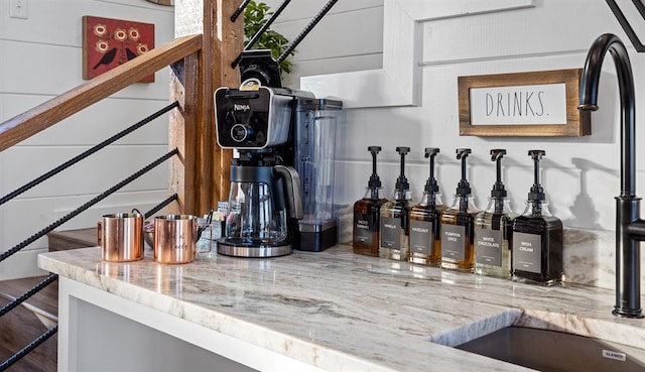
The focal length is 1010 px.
Q: Given 3 m, is the copper moscow mule mug at (121, 237) nearer the camera than that? Write 1 for yes and 0 for no.
A: 1
Q: depth from camera for the glass syrup bottle at (537, 237)
I need it in m. Leave out the unit.
A: 1.84
Q: Give the 3D distance separating the copper moscow mule mug at (121, 237) and the copper mug at (175, 238). I need it in m. Leave out the unit.
A: 0.11
Q: Looking at this photo, is point (627, 134) or the glass coffee carafe at (261, 211) farther from where the picture was taken?
A: glass coffee carafe at (261, 211)
